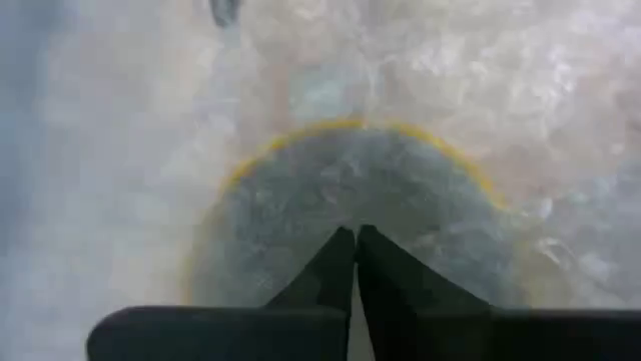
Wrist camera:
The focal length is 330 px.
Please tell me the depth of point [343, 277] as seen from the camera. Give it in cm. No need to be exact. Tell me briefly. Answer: Roughly 7cm.
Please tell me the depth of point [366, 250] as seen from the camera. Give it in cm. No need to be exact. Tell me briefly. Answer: Roughly 9cm.
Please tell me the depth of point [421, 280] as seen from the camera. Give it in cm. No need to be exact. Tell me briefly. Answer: Roughly 7cm.
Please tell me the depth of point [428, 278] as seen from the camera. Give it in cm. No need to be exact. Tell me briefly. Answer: Roughly 7cm.
